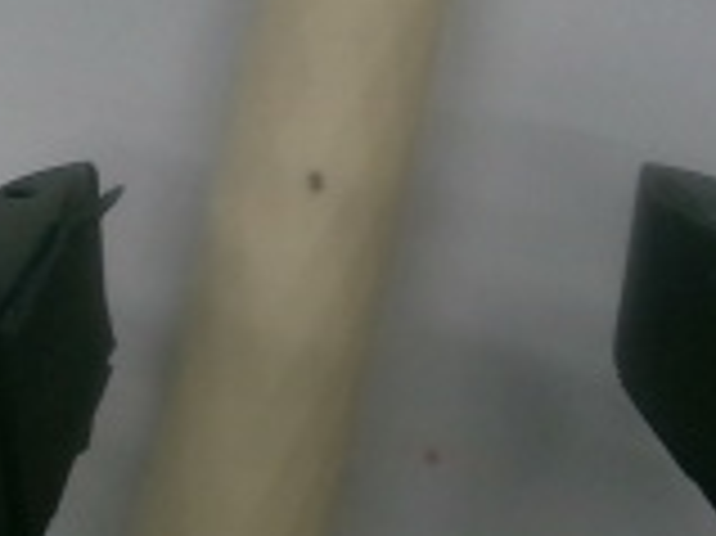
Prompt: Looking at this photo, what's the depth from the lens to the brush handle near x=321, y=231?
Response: Approximately 0.108 m.

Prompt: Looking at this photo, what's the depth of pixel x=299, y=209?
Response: Approximately 0.108 m.

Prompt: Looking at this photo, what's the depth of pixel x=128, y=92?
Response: Approximately 0.122 m.

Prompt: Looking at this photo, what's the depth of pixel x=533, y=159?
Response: Approximately 0.126 m.

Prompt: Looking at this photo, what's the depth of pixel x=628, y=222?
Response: Approximately 0.126 m.

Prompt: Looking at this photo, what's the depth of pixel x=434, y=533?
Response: Approximately 0.118 m.

